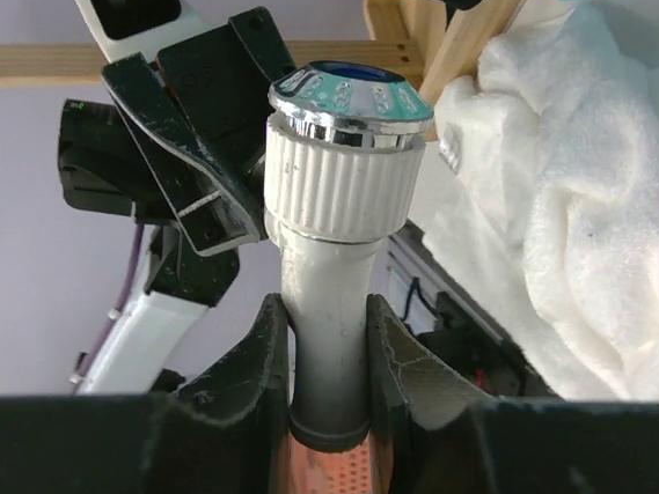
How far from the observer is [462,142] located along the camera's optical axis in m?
0.541

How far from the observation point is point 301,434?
128mm

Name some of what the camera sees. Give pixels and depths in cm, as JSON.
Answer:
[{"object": "chrome cap", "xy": [354, 95], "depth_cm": 10.6}]

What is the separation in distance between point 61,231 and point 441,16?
1.960 feet

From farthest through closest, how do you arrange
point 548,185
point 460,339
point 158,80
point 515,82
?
point 460,339, point 515,82, point 548,185, point 158,80

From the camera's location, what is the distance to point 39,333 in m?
0.789

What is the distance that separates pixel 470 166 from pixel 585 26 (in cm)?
21.6

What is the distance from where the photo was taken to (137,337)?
0.409m

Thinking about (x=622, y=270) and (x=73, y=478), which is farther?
(x=622, y=270)

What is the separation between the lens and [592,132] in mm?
273

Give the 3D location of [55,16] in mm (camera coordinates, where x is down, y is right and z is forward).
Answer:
(-291, -346, 634)

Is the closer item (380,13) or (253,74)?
(253,74)

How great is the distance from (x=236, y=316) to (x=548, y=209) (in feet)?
2.071

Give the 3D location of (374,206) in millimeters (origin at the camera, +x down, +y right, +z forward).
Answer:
(-9, 10, 111)

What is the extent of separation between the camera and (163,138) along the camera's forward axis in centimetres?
21.8

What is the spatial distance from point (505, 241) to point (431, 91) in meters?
0.181

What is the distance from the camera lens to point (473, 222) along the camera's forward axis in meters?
0.547

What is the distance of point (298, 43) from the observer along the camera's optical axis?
0.621 meters
